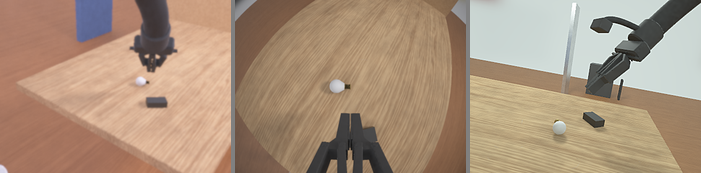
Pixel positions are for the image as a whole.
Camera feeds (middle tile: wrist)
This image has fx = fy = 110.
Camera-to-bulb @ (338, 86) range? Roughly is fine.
221 mm
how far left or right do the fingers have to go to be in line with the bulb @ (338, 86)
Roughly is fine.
Left by 24 mm
